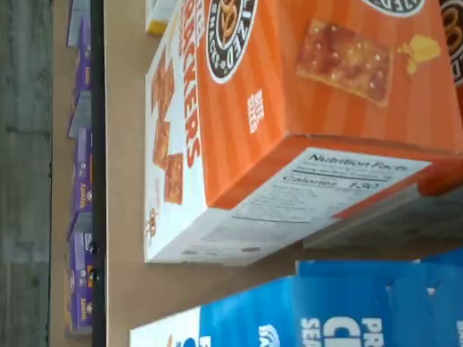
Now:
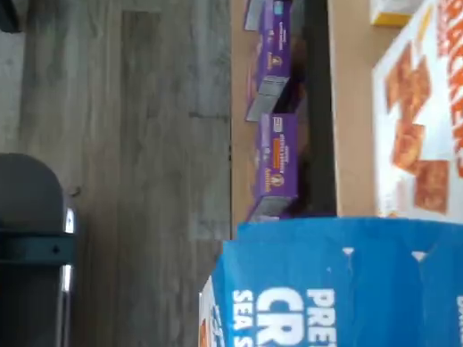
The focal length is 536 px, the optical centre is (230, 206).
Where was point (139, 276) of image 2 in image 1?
out of view
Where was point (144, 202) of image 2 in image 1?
out of view
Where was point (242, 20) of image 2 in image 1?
[64, 34]
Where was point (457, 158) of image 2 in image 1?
[187, 149]
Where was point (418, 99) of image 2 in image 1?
[167, 97]
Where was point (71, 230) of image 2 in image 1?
out of view
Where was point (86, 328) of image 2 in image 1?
out of view
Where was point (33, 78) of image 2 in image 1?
out of view
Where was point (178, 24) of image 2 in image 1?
out of view
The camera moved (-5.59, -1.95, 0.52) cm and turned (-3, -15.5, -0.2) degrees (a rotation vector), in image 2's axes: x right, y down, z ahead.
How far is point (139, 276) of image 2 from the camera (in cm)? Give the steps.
In image 1: out of view, so can't triangulate
Depth ≈ 105.0 cm
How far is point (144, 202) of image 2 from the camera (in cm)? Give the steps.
In image 1: out of view, so can't triangulate
Depth ≈ 108.8 cm
